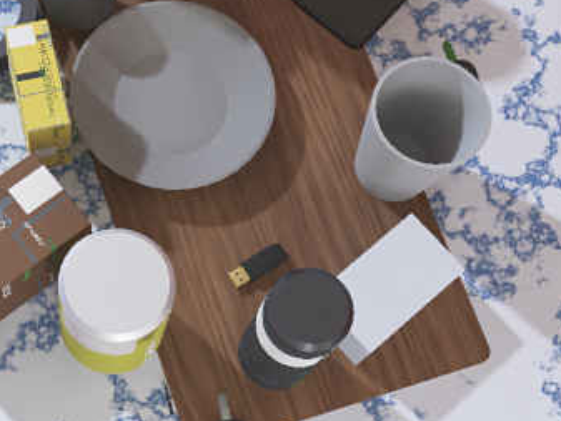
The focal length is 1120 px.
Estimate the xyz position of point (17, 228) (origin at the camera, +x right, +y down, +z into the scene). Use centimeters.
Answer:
(-17.4, 1.1, 72.8)

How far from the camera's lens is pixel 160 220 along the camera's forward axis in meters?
0.823

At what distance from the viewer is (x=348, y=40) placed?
89.0 centimetres

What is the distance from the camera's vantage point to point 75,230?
0.735m

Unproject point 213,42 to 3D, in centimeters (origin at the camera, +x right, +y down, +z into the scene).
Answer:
(-5.1, -12.8, 86.5)

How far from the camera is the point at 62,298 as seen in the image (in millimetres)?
681

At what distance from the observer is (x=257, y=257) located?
2.683 feet

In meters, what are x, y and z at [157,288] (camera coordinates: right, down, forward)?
(-0.076, 0.048, 0.691)

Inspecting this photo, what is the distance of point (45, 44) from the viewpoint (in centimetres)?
77.5

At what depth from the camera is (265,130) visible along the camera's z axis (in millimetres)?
836

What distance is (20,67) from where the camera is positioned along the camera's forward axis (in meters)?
0.766

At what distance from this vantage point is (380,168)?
2.640 feet
